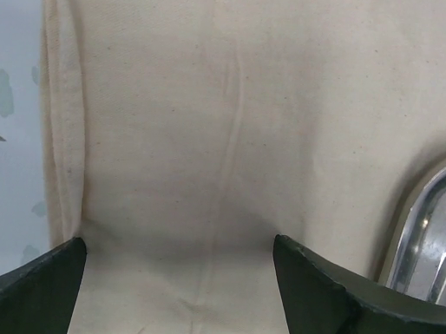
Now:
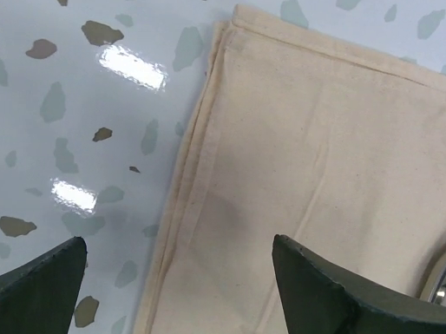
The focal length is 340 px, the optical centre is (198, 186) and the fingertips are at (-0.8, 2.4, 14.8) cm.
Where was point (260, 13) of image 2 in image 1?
out of view
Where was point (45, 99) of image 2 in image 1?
out of view
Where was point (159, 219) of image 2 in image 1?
[45, 194]
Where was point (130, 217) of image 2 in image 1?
[12, 196]
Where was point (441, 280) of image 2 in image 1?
[419, 212]
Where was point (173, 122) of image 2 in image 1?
[27, 68]
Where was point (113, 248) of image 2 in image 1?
[4, 235]
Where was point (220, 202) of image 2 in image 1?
[112, 164]
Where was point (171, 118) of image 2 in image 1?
[23, 64]
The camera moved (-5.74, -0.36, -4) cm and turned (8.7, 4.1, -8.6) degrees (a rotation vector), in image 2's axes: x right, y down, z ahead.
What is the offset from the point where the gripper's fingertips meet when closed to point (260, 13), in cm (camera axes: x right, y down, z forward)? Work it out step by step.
Same point in image 1: out of view, so can't triangulate
Estimated depth: about 16.3 cm
Right of the camera = (x - centre x) * depth / focal length = (260 - 198) * 16.3 / 340 = 3.0 cm
Down from the camera = (y - centre y) * depth / focal length = (13 - 186) * 16.3 / 340 = -8.3 cm
Offset = (right, down, depth) - fingertips = (3.0, -8.3, 16.3) - (-0.8, 2.4, 14.8) = (3.8, -10.7, 1.5) cm
Between the fingers? no
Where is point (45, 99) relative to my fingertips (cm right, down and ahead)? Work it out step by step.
Same point in image 1: out of view, so can't triangulate
Estimated depth: about 16.4 cm
Right of the camera: about -7.5 cm
Down from the camera: about -4.3 cm
Offset = (right, down, depth) - fingertips = (-7.5, -4.3, 16.4) - (-0.8, 2.4, 14.8) = (-6.7, -6.7, 1.6) cm
Between the fingers? no
